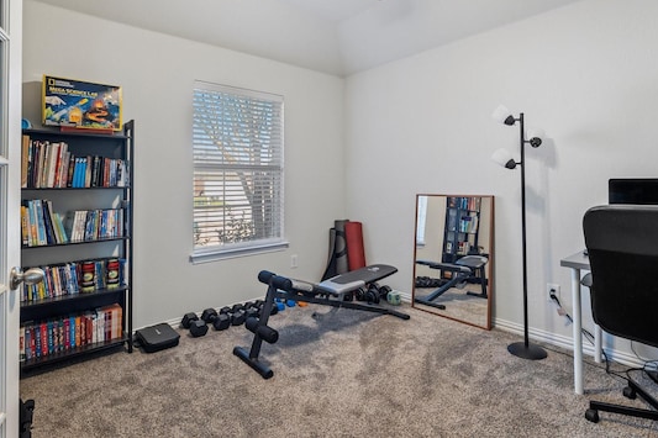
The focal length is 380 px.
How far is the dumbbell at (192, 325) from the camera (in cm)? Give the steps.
Edge pixels: (183, 315), (205, 334)
Actual size ≈ 22.6 cm
Size in the image = √((205 − 183)² + (334 − 315)²) = 29 px
Depth = focal length × actual size ÷ size in the image = 380 × 22.6 ÷ 29 = 296.1 cm
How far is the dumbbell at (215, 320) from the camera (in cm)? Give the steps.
Edge pixels: (200, 319), (231, 319)
Actual size ≈ 24.4 cm
Size in the image = 231 − 200 = 31 px
Depth = focal length × actual size ÷ size in the image = 380 × 24.4 ÷ 31 = 299.1 cm
